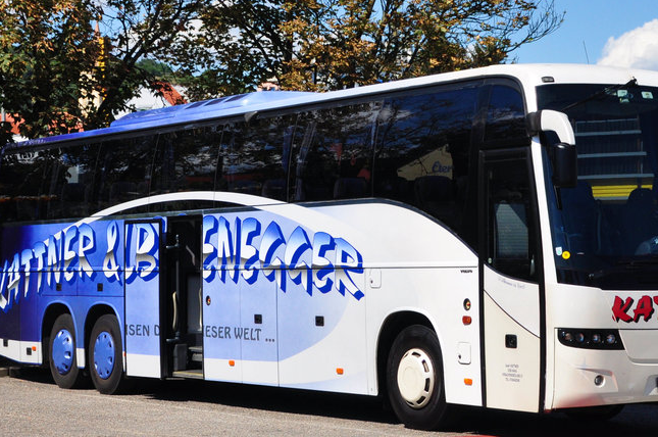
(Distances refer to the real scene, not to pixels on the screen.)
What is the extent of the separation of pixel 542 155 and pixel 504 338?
69.1 inches

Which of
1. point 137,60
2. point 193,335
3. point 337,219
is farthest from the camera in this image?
point 137,60

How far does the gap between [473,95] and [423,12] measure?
468 inches

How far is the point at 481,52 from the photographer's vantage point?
25191mm

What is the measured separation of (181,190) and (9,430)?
14.7ft

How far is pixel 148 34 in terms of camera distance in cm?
2280

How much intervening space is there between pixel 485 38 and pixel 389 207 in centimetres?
1257

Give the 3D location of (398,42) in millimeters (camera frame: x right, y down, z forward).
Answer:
(1373, -3489, 24858)

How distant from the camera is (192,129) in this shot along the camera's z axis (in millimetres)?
16918

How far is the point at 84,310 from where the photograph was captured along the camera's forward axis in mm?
19029

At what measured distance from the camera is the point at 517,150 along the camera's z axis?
1183 centimetres

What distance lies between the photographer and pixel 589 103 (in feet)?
39.5

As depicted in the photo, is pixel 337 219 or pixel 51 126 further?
pixel 51 126

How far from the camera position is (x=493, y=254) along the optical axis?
472 inches

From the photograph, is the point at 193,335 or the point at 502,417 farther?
the point at 193,335

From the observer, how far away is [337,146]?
46.7ft

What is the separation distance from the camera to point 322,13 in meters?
25.0

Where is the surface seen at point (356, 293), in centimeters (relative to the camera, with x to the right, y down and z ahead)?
(31, 82, 1389)

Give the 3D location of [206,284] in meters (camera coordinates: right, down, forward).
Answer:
(-1.57, 0.84, 16.48)

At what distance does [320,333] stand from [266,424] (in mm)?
1209

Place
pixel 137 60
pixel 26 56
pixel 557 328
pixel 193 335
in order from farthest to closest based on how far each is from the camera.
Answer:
pixel 137 60 → pixel 26 56 → pixel 193 335 → pixel 557 328

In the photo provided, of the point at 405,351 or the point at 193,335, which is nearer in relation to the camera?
the point at 405,351

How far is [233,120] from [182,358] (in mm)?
3265
